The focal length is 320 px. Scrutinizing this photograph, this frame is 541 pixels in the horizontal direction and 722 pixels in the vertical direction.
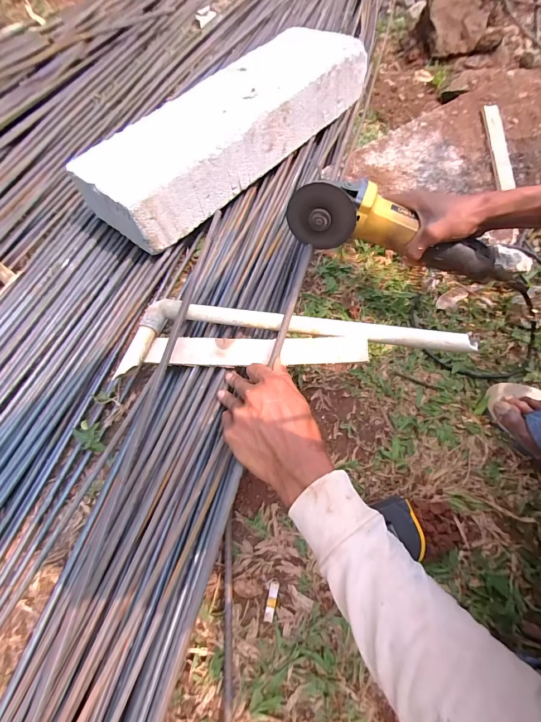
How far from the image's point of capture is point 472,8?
2.851ft

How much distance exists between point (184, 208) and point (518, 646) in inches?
28.43

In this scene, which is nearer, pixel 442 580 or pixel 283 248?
pixel 442 580

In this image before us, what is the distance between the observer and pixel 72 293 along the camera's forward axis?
553 millimetres

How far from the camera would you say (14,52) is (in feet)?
2.946

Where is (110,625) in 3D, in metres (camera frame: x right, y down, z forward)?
(-0.149, 0.245, 0.301)

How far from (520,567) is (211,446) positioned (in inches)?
16.08

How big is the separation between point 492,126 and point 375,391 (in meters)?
0.689

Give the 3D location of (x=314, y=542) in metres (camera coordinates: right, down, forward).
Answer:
(0.036, 0.148, 0.265)

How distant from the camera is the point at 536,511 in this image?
432mm

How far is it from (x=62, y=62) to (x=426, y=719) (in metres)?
1.425

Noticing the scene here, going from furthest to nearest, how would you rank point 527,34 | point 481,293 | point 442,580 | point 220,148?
point 527,34
point 481,293
point 220,148
point 442,580

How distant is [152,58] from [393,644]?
4.538 feet

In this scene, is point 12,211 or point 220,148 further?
point 12,211

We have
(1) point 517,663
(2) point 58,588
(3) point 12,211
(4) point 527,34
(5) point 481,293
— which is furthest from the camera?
(4) point 527,34

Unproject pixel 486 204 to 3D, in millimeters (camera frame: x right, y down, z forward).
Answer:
(266, -192, 398)

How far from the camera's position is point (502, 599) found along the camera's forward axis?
0.383 m

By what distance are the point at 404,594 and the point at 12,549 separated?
434 mm

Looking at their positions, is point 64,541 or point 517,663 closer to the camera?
point 517,663

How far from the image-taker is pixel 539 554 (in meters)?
0.406

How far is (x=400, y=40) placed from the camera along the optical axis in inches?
39.79

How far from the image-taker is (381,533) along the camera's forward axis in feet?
0.817

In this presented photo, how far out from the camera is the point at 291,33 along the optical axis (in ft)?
2.268
